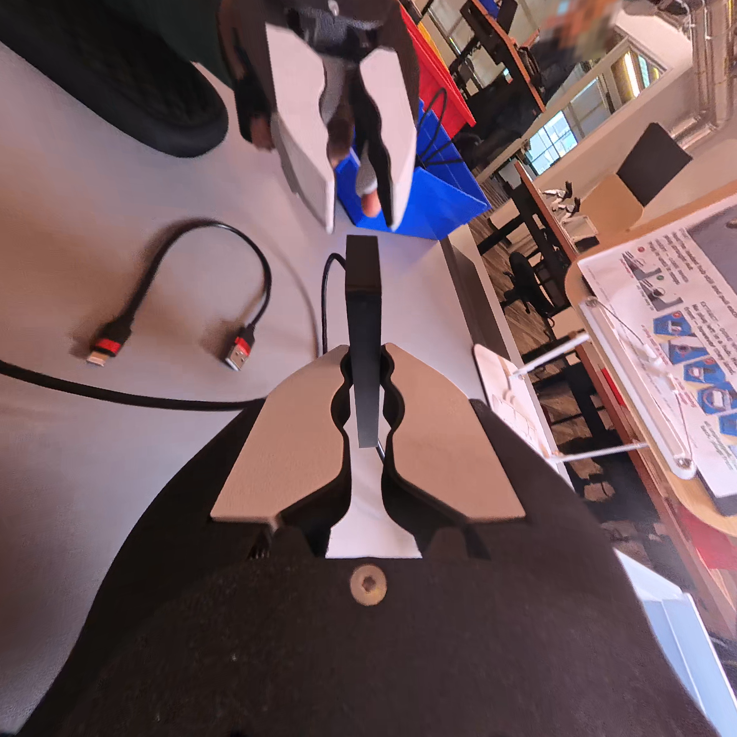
Along the camera's viewing axis, the point at x=21, y=521 is 11.8 cm out.
The point at x=283, y=357 sits 23.3 cm from the camera.
Of the two, the point at x=67, y=580 and the point at x=503, y=53, the one nearest the camera is the point at x=67, y=580.
Looking at the point at x=194, y=55 and the point at x=258, y=65, the camera sits closer to the point at x=258, y=65.
Taking depth into account, the point at x=503, y=53 and the point at x=258, y=65 are 360.5 cm apart.
From the viewpoint of this photo, the point at x=23, y=225 is 15.8 cm away.
The point at x=23, y=225 and the point at x=194, y=55 sit about 18.1 cm from each other.
The vector from the point at x=21, y=521 to the point at x=67, y=580 has a length of 2.9 cm.
